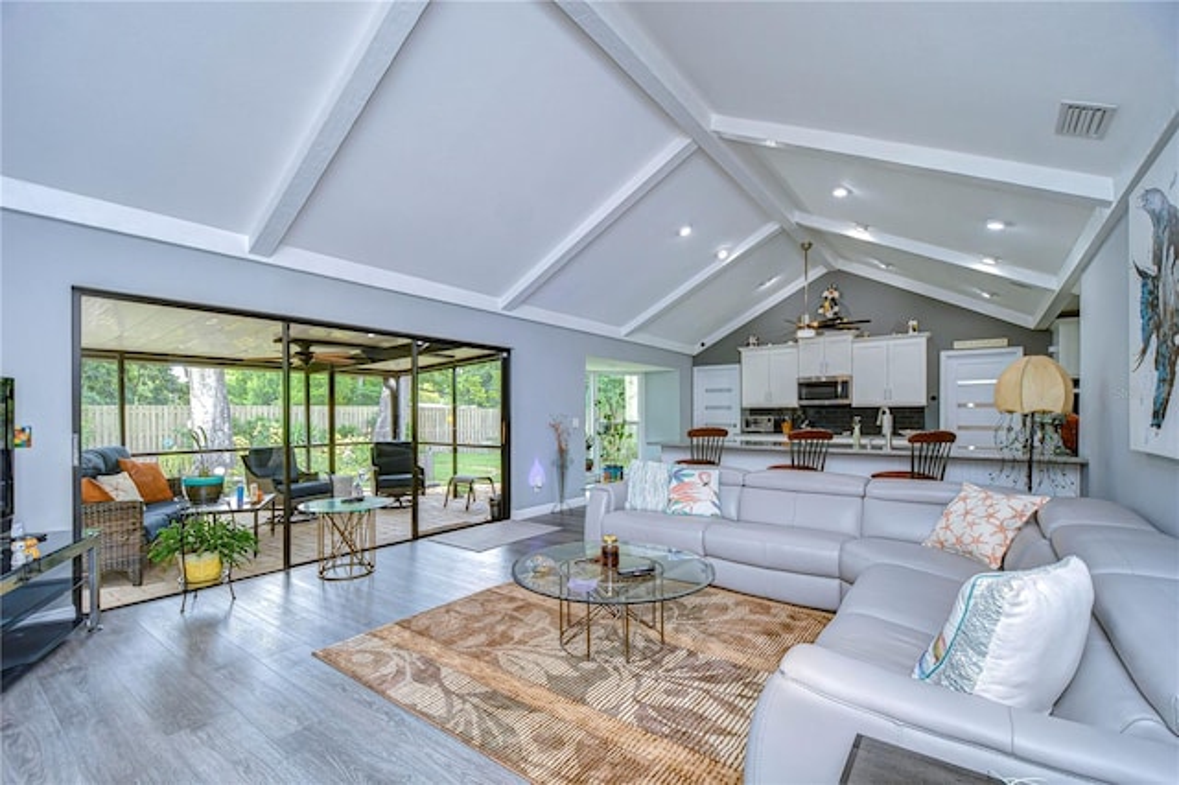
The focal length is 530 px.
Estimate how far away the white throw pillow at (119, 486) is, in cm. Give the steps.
Edges: (94, 479), (142, 501)
Real size ≈ 39.5 cm
Size in the image = √((142 − 94)² + (501 − 479)²) = 53 px
Depth = focal length × real size / size in the image = 530 × 39.5 / 53 = 395.0 cm
